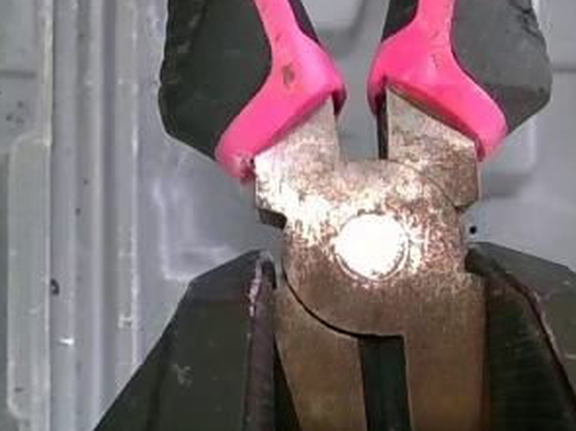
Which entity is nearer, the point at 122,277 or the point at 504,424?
the point at 504,424

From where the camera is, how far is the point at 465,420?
0.283ft

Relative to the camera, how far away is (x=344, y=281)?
0.288ft

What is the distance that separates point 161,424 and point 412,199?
0.04 m

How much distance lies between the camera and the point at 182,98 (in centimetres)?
9.3

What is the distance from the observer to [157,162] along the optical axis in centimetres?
15.1

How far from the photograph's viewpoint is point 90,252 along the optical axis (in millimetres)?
146

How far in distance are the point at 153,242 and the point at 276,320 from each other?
67 millimetres

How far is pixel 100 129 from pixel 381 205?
75 millimetres

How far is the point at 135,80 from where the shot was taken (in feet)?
0.49

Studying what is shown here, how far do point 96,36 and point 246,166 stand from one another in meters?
0.07

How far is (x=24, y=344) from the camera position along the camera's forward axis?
0.479 feet

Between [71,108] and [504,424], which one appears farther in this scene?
[71,108]

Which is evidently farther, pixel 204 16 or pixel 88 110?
pixel 88 110

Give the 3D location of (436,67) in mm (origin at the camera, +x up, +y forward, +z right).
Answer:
(17, 89, 18)

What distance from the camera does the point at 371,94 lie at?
0.10 meters

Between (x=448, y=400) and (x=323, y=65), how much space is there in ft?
0.14

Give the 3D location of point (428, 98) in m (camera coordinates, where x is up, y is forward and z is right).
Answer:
(0.014, 0.090, 0.017)

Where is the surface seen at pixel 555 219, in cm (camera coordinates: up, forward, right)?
(-0.1, 14.8, 5.3)

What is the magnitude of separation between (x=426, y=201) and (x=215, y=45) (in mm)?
31

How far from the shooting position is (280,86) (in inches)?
3.53
